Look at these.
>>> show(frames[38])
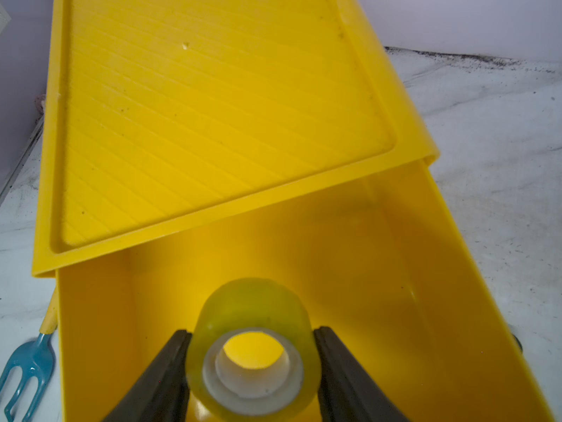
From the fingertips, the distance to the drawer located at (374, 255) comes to 0.10 m.
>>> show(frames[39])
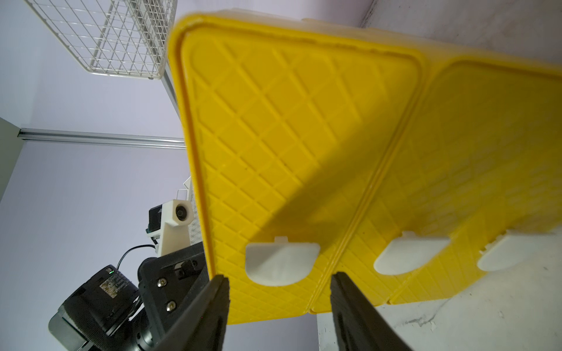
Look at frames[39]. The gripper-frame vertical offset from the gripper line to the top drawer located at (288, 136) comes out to 0.07 m up.
